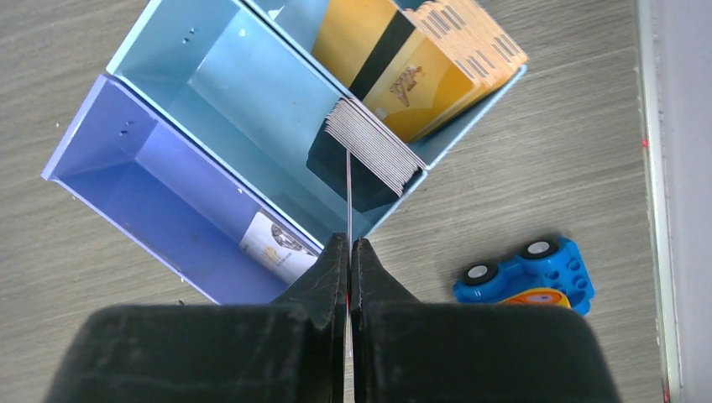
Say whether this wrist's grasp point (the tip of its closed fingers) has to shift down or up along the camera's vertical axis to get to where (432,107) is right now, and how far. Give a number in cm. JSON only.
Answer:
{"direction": "up", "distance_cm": 7.4}

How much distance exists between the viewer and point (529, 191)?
275mm

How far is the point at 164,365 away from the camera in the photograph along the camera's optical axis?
0.031 meters

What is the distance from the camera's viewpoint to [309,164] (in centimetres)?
26.7

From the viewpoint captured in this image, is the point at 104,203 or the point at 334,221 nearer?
the point at 104,203

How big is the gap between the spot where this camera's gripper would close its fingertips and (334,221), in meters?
0.128

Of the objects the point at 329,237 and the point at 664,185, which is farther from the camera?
the point at 664,185

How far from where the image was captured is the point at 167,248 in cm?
23.3

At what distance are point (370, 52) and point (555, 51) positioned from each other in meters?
0.138

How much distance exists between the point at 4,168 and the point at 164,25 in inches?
8.36

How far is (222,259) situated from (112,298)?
5.23 inches

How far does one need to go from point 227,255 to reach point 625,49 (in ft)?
1.049

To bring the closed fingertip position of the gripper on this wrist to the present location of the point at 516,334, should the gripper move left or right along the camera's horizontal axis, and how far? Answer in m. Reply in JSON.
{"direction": "right", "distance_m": 0.017}

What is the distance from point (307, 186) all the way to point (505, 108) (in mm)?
157

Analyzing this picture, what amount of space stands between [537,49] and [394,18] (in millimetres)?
128

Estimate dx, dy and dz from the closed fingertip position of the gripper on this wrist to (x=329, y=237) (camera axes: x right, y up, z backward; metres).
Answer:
(-0.016, -0.006, -0.093)

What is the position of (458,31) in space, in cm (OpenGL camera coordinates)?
(5.0, 8.5, -18.0)

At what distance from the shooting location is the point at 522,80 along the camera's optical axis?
0.257 m

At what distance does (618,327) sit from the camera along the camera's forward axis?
0.979 feet

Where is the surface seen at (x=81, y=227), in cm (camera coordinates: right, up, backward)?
(-23.0, -2.0, -29.9)

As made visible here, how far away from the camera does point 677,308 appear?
0.292 m

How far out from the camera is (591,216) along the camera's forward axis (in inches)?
10.93

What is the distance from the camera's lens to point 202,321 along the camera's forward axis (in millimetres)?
33

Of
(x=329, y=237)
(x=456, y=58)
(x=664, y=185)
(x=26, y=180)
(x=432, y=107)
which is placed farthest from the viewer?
(x=26, y=180)

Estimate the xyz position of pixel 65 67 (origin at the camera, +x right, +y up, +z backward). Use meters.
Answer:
(-0.220, 0.102, -0.270)

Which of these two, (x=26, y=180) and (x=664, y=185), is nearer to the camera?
(x=664, y=185)

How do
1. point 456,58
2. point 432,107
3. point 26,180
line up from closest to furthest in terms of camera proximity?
1. point 456,58
2. point 432,107
3. point 26,180
